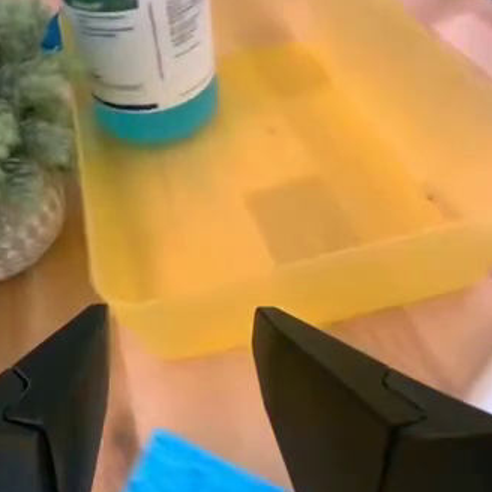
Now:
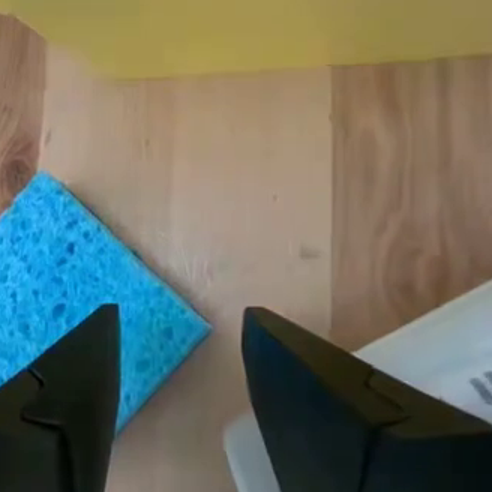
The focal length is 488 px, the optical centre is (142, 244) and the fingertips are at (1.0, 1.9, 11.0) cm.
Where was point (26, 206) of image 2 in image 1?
[155, 454]
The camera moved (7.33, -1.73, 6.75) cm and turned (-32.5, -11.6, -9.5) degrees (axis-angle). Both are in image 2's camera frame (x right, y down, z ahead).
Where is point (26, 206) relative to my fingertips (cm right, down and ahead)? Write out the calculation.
Same point in image 1: (155, 454)
Lens distortion: small
Corrected for the turn = (155, 454) rotated by (32.5, 11.6, 9.5) degrees = (243, 174)
Disparity in x = 243 - 26 = 217 px
Pixels from centre = 243 - 142 = 101 px
Depth = (focal length × move right - pixels from centre × move ahead) / disparity = (488 × 7.33 - 101 × 6.75) / 217 = (3577.04 - 681.75) / 217 = 2895.29 / 217 = 13.3 cm
Right of the camera = (x - centre x) × depth / focal length = (26 - 142) × 13.3 / 488 = -3.2 cm
Down from the camera = (y - centre y) × depth / focal length = (206 - 244) × 13.3 / 488 = -1.0 cm
From the fingertips = (right, down, depth) - fingertips = (-3.2, -1.0, 13.3) - (1.0, 1.9, 11.0) = (-4.2, -2.9, 2.3) cm
Between the fingers? no
